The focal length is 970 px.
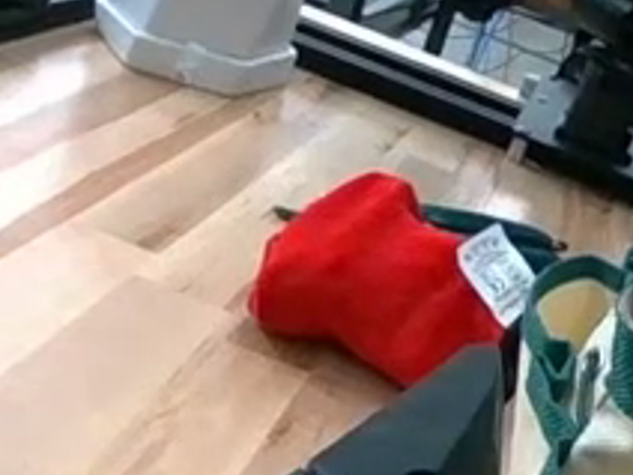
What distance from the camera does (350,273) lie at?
0.41 m

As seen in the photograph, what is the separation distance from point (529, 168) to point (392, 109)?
0.385 feet

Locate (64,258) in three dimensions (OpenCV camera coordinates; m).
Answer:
(-0.104, 0.009, 0.457)

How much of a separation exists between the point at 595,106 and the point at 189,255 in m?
0.37

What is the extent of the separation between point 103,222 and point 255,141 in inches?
6.21

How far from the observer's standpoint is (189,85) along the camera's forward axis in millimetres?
679

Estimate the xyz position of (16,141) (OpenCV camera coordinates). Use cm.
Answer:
(-14.5, -4.8, 54.1)

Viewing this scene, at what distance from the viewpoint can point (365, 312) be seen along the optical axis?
1.321ft

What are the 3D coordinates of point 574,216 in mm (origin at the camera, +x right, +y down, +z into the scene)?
(181, -15, 666)

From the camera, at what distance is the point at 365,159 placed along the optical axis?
65.2 cm

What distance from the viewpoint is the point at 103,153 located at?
556 millimetres

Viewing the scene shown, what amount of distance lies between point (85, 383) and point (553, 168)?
0.45 meters

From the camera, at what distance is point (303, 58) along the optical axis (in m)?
0.78

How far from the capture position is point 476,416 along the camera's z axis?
86 millimetres

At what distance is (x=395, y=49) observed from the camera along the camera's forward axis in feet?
2.78

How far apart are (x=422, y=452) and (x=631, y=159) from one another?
2.285 feet

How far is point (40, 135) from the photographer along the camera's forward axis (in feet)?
1.82
